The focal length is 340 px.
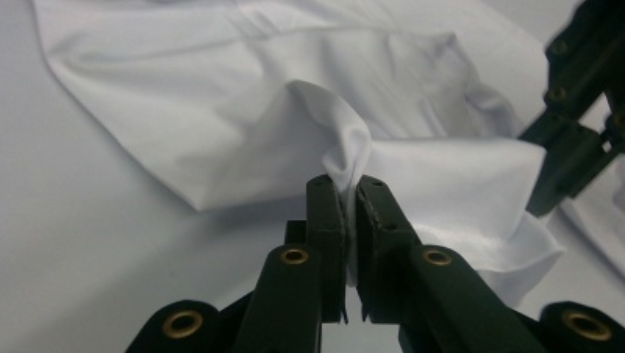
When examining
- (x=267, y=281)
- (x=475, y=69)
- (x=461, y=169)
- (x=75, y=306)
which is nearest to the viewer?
(x=267, y=281)

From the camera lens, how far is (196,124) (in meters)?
0.199

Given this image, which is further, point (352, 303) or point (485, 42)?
point (485, 42)

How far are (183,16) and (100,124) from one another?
0.104 meters

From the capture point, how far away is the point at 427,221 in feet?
0.449

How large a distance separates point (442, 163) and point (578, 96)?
0.073 m

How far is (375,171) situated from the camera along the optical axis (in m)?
0.113

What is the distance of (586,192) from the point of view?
25.0 centimetres

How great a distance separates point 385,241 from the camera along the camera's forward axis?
0.074m

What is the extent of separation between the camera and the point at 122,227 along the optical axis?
0.161 meters

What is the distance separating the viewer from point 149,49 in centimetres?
21.9

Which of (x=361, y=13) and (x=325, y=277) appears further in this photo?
(x=361, y=13)

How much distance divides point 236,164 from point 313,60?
10.4 cm

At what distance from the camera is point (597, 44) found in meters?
0.133

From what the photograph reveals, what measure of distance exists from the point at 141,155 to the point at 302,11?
0.572 ft

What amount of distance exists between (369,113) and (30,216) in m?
0.195

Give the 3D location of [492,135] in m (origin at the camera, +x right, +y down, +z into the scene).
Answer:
(0.135, -0.031, 0.253)

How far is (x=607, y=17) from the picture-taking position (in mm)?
132

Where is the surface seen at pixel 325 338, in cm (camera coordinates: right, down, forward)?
(0.6, 7.6, 15.7)

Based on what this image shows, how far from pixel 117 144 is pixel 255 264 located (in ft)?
0.323

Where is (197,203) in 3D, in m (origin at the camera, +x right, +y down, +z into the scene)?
(-0.059, 0.014, 0.175)

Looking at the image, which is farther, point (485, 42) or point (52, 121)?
point (485, 42)

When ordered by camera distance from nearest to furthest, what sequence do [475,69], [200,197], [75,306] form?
[75,306], [200,197], [475,69]
